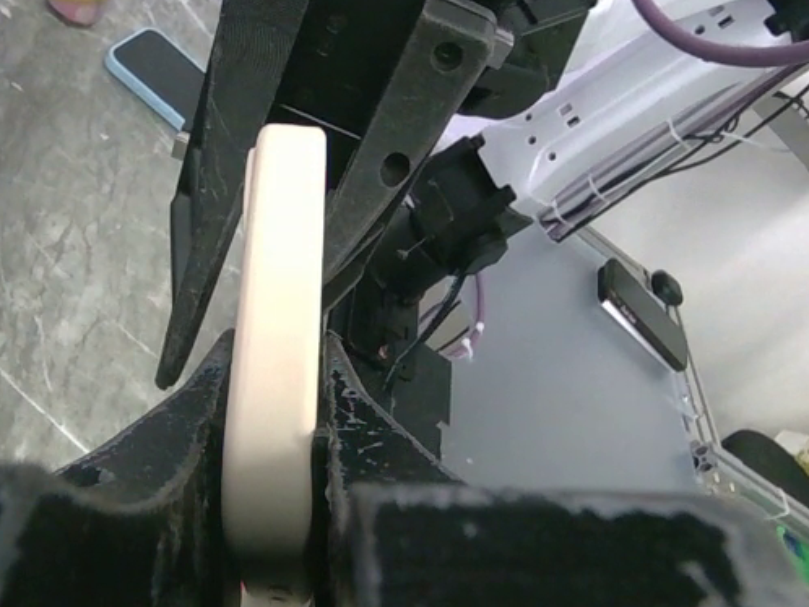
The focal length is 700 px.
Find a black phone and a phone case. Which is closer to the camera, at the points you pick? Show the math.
Black phone: pixel (637, 310), depth ~ 86.9 cm
Phone case: pixel (116, 70), depth ~ 54.9 cm
Depths: 54.9 < 86.9
Closer to the camera: phone case
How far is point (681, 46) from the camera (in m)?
0.383
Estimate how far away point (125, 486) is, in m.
0.070
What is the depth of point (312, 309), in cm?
10.4
